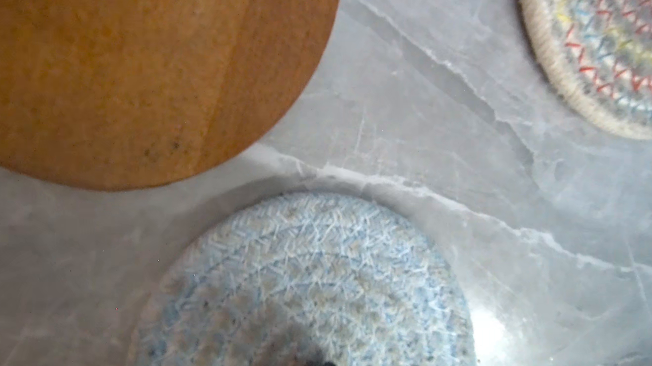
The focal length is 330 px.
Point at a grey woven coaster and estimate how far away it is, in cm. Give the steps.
Position in the image: (305, 292)
Endpoints: (131, 343), (473, 343)
Apparent size = 473 - 131 = 342 px
Physical size ~ 10.4 cm
Distance = focal length * physical size / apparent size = 330 * 10.4 / 342 = 10.0 cm
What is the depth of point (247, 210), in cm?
9.1
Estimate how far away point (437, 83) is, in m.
0.104
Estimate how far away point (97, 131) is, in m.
0.076
